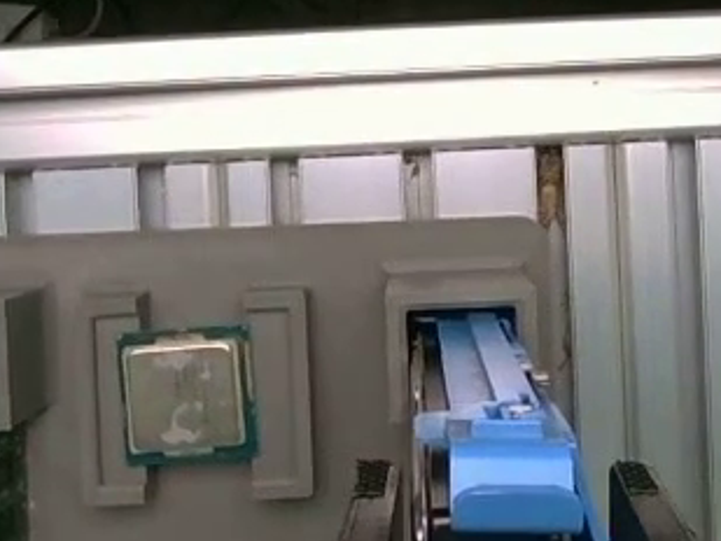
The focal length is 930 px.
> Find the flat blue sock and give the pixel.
not in this picture
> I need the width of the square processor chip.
~3.6 centimeters
